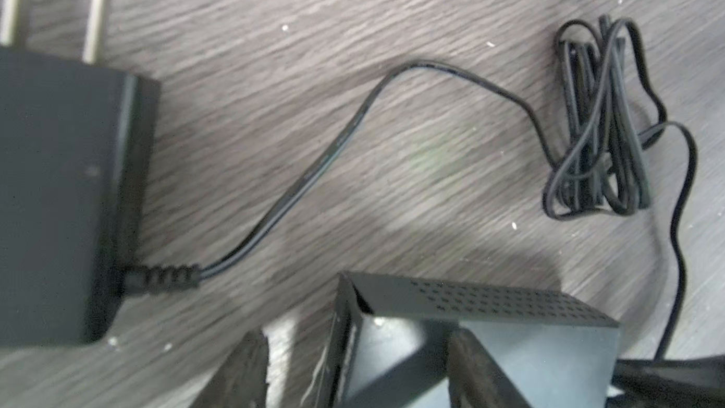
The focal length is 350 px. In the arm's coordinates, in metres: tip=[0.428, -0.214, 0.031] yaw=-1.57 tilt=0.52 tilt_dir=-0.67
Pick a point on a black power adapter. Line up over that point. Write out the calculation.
Black power adapter: pixel (10, 147)
Going straight down, the gripper lands at: (350, 355)
Error right in the picture ≈ -0.063 m
Error up in the picture ≈ 0.054 m
Picture right, in the arm's axes = (cos(yaw), sin(yaw)) = (cos(-1.57), sin(-1.57)) = (0.001, -1.000)
Picture up, in the arm's axes = (-sin(yaw), cos(yaw)) = (1.000, 0.001)
Move = error right × picture right + error up × picture up = -0.063 × (0.001, -1.000) + 0.054 × (1.000, 0.001) = (0.054, 0.063) m
New position = tip + move = (0.428, -0.214) + (0.054, 0.063) = (0.482, -0.151) m
Distance to move = √(0.054² + 0.063²) = 0.083 m
Lined up to begin with (within 0.02 m)? 0.083 ≥ 0.02, so no
